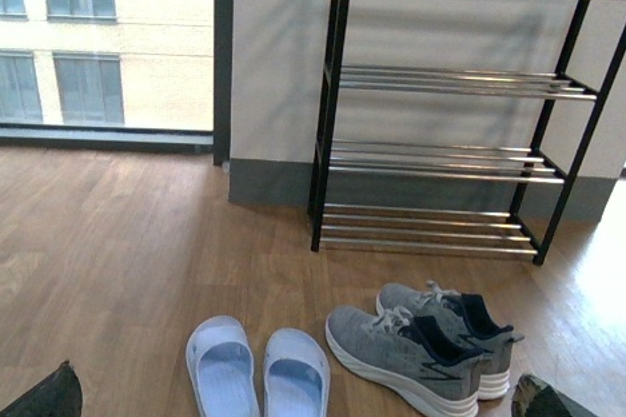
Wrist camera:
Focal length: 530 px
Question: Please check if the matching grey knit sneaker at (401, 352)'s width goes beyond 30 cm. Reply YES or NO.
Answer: NO

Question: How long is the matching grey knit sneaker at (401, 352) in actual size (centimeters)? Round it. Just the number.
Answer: 25

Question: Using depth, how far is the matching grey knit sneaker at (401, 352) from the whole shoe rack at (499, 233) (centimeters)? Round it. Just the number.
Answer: 61

